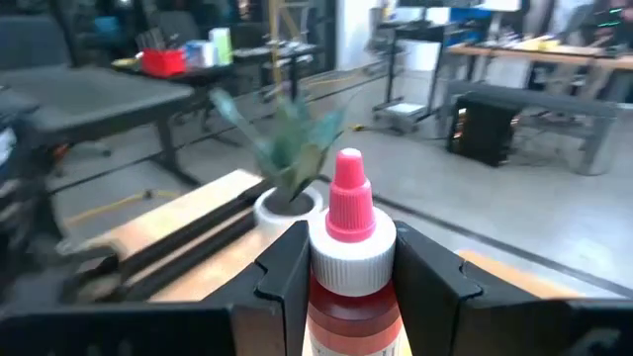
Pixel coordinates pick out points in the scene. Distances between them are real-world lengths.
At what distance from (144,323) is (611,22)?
11.285 feet

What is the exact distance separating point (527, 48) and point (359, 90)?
84.22 inches

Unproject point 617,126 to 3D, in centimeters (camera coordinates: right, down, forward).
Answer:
(299.7, -52.8, 320.6)

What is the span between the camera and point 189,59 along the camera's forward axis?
196.0cm

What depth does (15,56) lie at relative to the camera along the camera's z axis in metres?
2.034

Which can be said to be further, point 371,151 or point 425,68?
point 425,68

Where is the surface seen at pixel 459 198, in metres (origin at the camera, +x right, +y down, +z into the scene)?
(0.900, 0.132, 2.086)

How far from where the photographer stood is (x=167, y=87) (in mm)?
806

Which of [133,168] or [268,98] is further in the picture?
[268,98]

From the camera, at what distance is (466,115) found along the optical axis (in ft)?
8.233

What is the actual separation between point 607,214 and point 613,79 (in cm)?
115.7

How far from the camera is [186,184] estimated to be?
2.254 meters

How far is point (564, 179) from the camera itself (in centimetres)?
229.6

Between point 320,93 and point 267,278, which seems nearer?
point 267,278

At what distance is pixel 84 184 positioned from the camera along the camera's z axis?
2255 mm

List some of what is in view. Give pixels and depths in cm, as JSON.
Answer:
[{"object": "red bottle", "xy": [348, 258], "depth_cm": 8.5}]

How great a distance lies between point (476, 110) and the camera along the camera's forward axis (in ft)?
8.022

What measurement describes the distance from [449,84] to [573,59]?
2.722 feet
